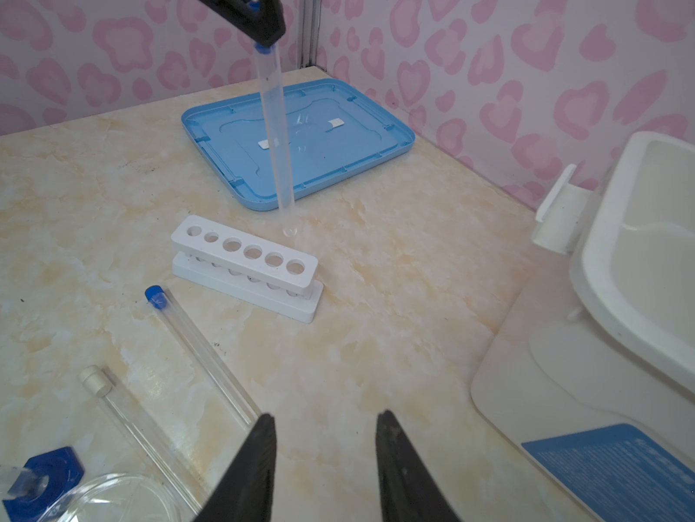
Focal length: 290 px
[request] What is the distance between the spot at (192,262) and the spot at (168,182), measured point to point?
(A) 3.3 inches
(B) 1.0 inches
(C) 5.9 inches
(D) 1.9 inches
[reply] C
[request] what depth is the spot at (170,330) at
(A) 10.4 inches
(B) 20.0 inches
(C) 38.5 inches
(D) 74.3 inches
[reply] A
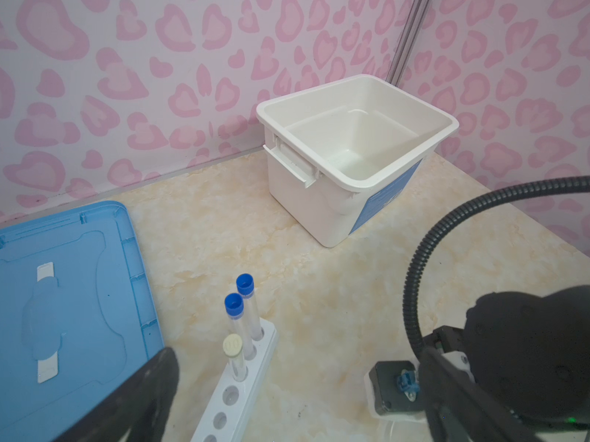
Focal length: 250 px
[request] What is the distance between the spot at (52,89) and the spot at (203,376), measured point to point?
(A) 12.6 inches
(B) 9.0 inches
(C) 17.6 inches
[reply] C
[request] what depth is the spot at (203,376) at
(A) 12.4 inches
(B) 7.6 inches
[reply] A
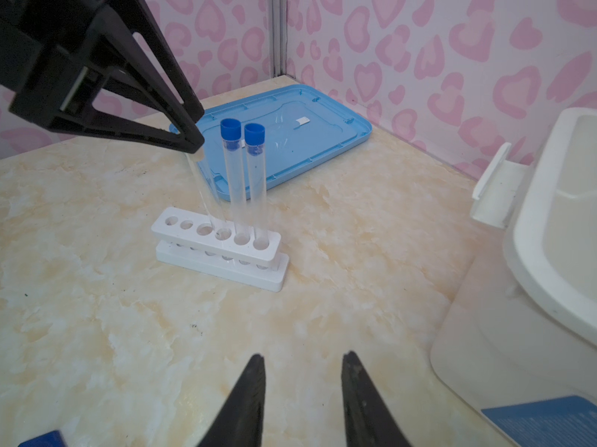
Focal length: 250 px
[request] What is the distance between the spot at (422,360) and the spot at (75,82), measured point to point?
(A) 12.8 inches
(B) 18.2 inches
[reply] A
[request] what depth is the spot at (422,360) at
(A) 4.9 inches
(B) 1.2 inches
(C) 2.5 inches
(D) 9.8 inches
[reply] D
